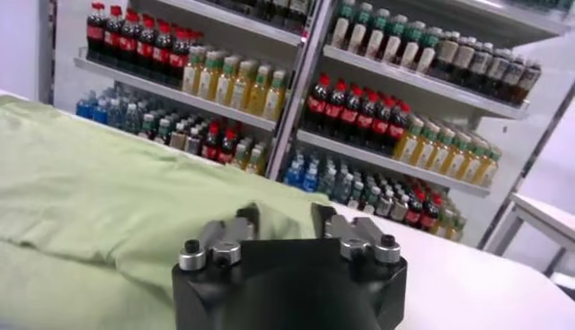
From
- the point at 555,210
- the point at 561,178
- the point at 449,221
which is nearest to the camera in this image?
the point at 555,210

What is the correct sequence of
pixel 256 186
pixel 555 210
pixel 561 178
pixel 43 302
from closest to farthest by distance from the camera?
pixel 43 302, pixel 256 186, pixel 555 210, pixel 561 178

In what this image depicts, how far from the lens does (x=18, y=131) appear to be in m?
0.38

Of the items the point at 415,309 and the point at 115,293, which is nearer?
the point at 115,293

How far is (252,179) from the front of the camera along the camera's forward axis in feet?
1.55

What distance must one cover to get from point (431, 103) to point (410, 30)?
0.47 m

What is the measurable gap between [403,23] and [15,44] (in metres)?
2.27

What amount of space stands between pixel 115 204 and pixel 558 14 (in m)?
1.61

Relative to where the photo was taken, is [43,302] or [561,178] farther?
[561,178]

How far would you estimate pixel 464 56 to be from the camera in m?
1.16

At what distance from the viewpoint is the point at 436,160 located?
4.123ft

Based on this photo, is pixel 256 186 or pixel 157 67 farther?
pixel 157 67

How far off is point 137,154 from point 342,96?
3.114 feet

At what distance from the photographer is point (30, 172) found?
12.32 inches

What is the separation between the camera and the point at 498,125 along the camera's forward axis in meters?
1.38

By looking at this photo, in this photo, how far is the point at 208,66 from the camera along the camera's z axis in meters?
1.22

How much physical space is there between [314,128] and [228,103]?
0.38m

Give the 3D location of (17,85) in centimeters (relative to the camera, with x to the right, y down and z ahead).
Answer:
(-177.4, -53.8, 192.1)

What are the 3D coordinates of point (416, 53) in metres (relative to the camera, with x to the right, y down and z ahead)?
(0.498, -0.458, 1.177)

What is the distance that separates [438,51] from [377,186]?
621 millimetres

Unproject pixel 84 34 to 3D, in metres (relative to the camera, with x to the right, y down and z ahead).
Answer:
(-0.883, -0.572, 1.260)

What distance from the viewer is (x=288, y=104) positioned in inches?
44.45

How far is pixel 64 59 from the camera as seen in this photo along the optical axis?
4.208 ft
